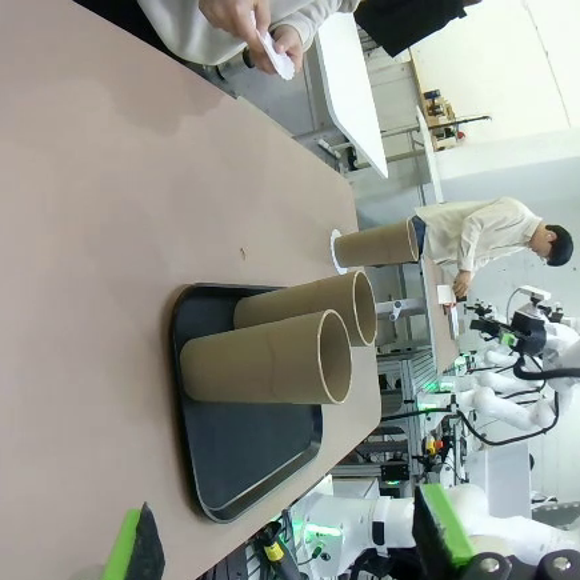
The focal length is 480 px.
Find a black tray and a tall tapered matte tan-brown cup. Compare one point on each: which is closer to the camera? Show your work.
Black tray: at (243, 447), depth ≈ 57.0 cm
Tall tapered matte tan-brown cup: at (294, 360), depth ≈ 41.0 cm
Compare the depths: 41.0 < 57.0
Answer: tall tapered matte tan-brown cup
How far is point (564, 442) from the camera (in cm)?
496.5
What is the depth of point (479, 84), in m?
4.304
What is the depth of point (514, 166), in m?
3.736
